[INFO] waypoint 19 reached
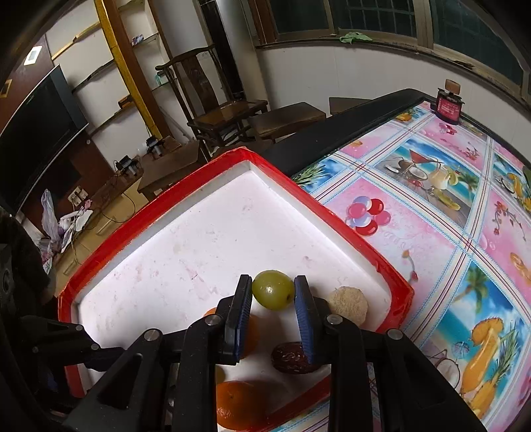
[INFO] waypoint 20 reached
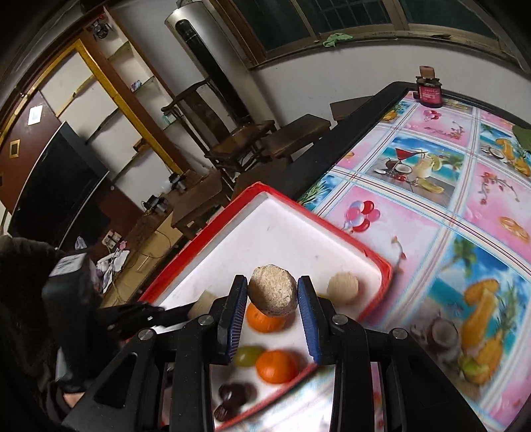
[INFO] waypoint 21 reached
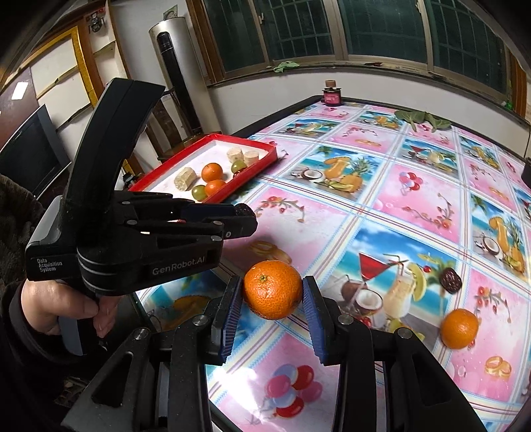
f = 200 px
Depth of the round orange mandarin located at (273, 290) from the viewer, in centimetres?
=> 10.7 centimeters
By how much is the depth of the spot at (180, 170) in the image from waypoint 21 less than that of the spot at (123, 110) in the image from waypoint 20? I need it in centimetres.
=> 78.5 centimeters
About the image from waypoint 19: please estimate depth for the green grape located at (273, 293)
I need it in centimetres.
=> 11.2 centimeters
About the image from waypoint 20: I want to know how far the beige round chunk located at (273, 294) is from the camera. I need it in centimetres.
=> 11.8 centimeters
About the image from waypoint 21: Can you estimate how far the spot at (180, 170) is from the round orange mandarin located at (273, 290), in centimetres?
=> 38.8 centimeters
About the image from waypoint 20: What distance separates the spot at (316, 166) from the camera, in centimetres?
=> 30.7 centimeters
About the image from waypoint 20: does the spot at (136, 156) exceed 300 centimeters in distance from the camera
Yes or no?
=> no
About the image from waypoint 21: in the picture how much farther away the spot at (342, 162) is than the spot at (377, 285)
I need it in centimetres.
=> 14.5 centimeters
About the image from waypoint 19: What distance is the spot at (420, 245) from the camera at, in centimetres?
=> 14.1 centimeters
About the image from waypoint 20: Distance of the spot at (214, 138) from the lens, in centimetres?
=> 143.7 centimeters
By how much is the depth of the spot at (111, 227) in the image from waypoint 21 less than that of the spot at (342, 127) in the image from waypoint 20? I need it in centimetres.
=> 26.3 centimeters
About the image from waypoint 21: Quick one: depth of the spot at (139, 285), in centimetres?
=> 8.2 centimeters
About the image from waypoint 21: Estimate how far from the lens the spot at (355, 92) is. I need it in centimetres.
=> 105.8 centimeters
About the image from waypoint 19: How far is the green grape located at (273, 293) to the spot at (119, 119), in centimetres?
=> 195.2 centimeters
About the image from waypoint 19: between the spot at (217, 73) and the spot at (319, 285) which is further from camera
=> the spot at (217, 73)
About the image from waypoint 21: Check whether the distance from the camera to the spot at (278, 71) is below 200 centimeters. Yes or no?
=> yes
